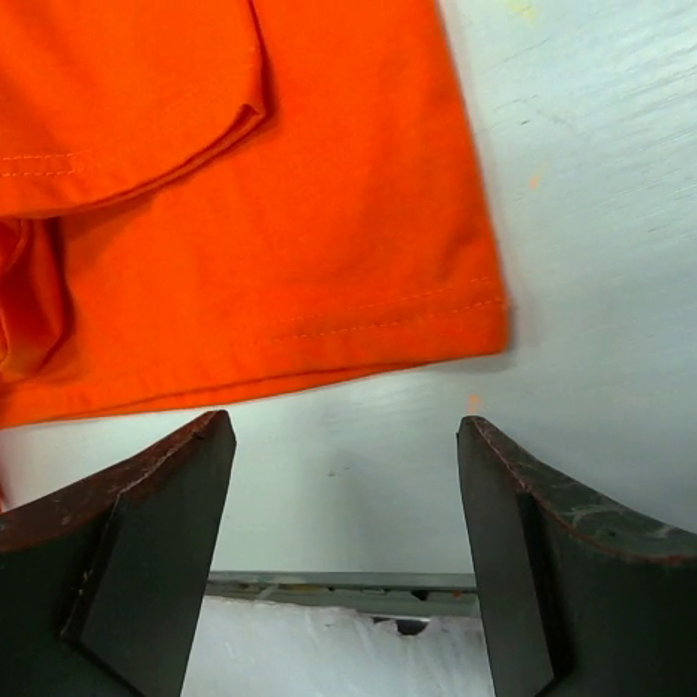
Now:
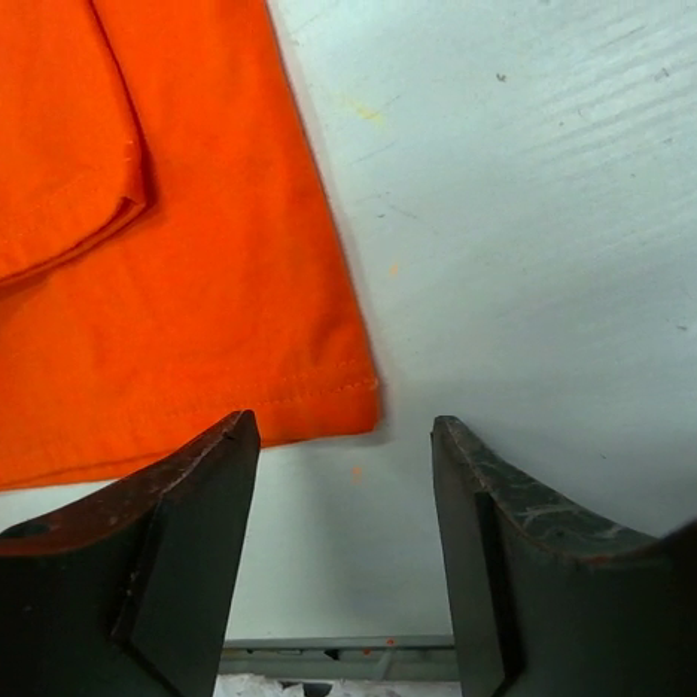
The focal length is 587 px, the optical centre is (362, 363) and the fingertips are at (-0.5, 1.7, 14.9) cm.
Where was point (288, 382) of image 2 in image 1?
[408, 303]
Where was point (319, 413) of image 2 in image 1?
[443, 334]
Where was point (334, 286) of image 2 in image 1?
[467, 199]
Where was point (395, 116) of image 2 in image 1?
[549, 10]
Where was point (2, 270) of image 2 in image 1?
[109, 188]
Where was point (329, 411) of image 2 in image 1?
[456, 332]
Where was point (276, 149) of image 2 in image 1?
[410, 51]
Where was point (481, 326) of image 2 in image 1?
[633, 240]
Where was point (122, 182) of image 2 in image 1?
[240, 92]
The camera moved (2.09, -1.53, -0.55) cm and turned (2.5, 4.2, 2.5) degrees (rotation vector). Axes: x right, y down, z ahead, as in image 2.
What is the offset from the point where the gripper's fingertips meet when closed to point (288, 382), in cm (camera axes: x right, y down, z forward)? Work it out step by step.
In image 1: (408, 303)
Lens distortion: small
Without the rotation = (408, 303) rotated by (-2.5, -4.2, -2.5) degrees = (363, 328)
Parallax in x = 363 - 288 = 75 px
Pixels from centre = 363 - 362 = 1 px
Depth = (focal length * move right - pixels from centre * move ahead) / parallax = (587 * 2.09 - 1 * (-0.55)) / 75 = (1226.83 - (-0.55)) / 75 = 1227.38 / 75 = 16.4 cm
Right of the camera = (x - centre x) * depth / focal length = (288 - 362) * 16.4 / 587 = -2.1 cm
Down from the camera = (y - centre y) * depth / focal length = (382 - 363) * 16.4 / 587 = 0.5 cm
From the fingertips = (right, down, depth) - fingertips = (-2.1, 0.5, 16.4) - (-0.5, 1.7, 14.9) = (-1.6, -1.2, 1.5) cm
Is that point where the fingertips would close? no
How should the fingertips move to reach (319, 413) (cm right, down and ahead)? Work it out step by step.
In image 1: (443, 334)
Lens distortion: small
Without the rotation = (443, 334) rotated by (-2.5, -4.2, -2.5) degrees = (399, 357)
Parallax in x = 399 - 319 = 80 px
Pixels from centre = 399 - 362 = 37 px
Depth = (focal length * move right - pixels from centre * move ahead) / parallax = (587 * 2.09 - 37 * (-0.55)) / 80 = (1226.83 - (-20.35)) / 80 = 1247.18 / 80 = 15.6 cm
Right of the camera = (x - centre x) * depth / focal length = (319 - 362) * 15.6 / 587 = -1.1 cm
Down from the camera = (y - centre y) * depth / focal length = (413 - 363) * 15.6 / 587 = 1.3 cm
From the fingertips = (right, down, depth) - fingertips = (-1.1, 1.3, 15.6) - (-0.5, 1.7, 14.9) = (-0.6, -0.4, 0.7) cm
Is that point where the fingertips would close? maybe
